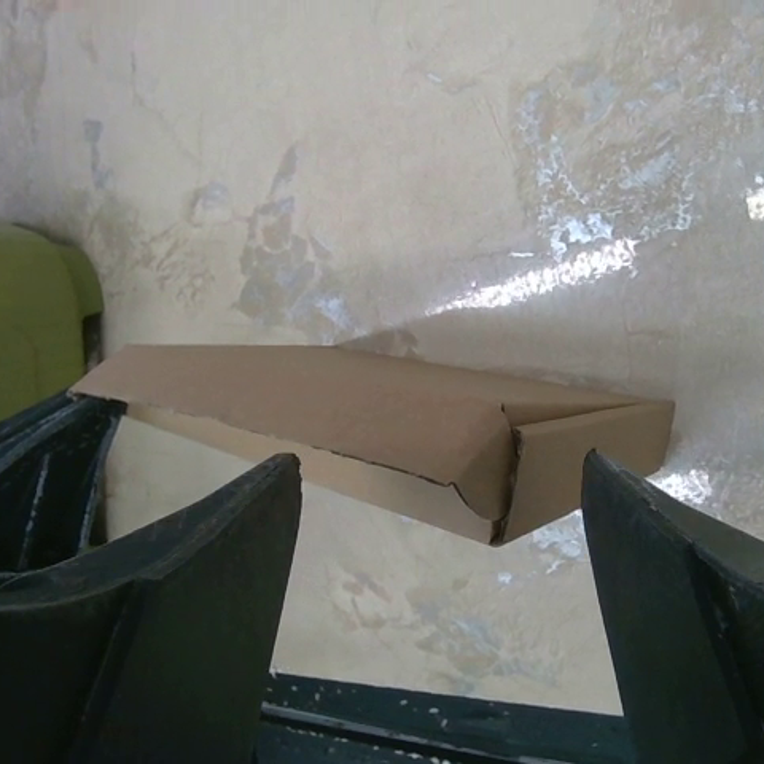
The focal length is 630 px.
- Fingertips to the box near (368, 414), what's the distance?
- 3.2 cm.
